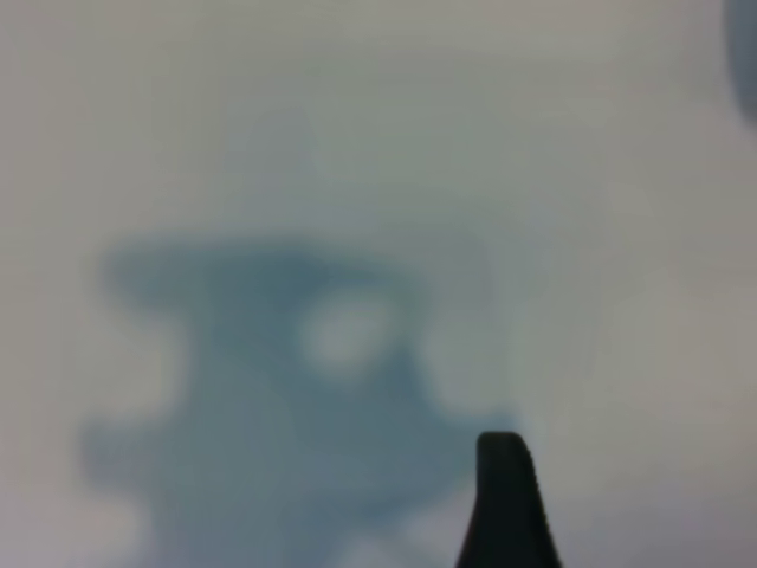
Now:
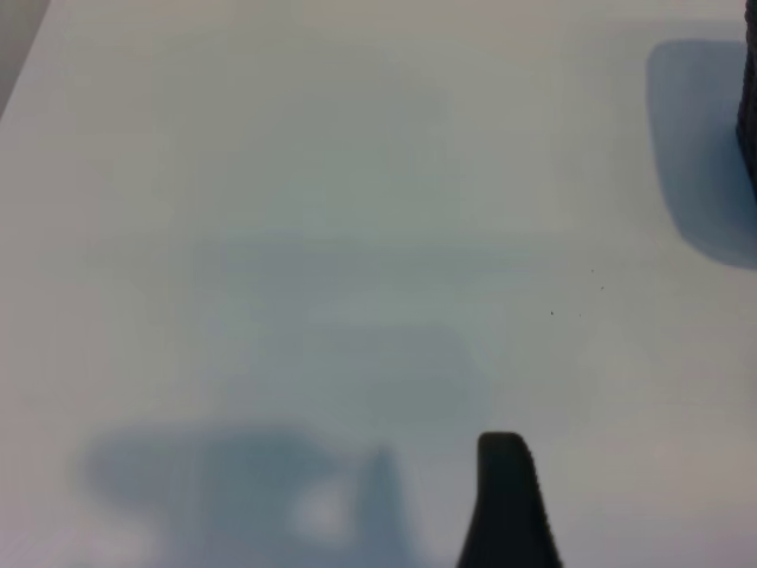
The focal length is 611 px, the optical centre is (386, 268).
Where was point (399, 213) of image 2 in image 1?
[426, 99]
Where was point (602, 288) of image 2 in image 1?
[654, 197]
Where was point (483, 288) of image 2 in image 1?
[518, 193]
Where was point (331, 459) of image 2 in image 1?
[343, 379]
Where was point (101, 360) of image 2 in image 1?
[94, 262]
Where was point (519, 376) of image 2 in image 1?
[551, 297]
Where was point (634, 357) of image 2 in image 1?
[681, 280]
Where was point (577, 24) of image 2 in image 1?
out of view
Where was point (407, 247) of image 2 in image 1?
[434, 142]
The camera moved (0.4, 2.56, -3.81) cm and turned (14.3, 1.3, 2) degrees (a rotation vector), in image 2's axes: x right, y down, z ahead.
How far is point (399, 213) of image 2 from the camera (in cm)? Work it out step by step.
Same point in image 1: (426, 99)
Lens distortion: small
Corrected for the turn = (426, 99) rotated by (-14.3, -1.3, -2) degrees = (408, 255)
Parallax in y = 255 - 213 = 42 px
Pixels from centre = 255 - 268 = -13 px
Depth = (focal length * move down - pixels from centre * move ahead) / parallax = (611 * 2.56 - (-13) * (-3.81)) / 42 = (1564.16 - 49.53) / 42 = 1514.63 / 42 = 36.1 cm
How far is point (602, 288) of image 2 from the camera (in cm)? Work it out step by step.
Same point in image 1: (654, 197)
Lens distortion: small
Corrected for the turn = (654, 197) rotated by (-14.3, -1.3, -2) degrees = (638, 341)
Parallax in y = 341 - 288 = 53 px
Pixels from centre = 341 - 268 = 73 px
Depth = (focal length * move down - pixels from centre * move ahead) / parallax = (611 * 2.56 - 73 * (-3.81)) / 53 = (1564.16 - (-278.13)) / 53 = 1842.29 / 53 = 34.8 cm
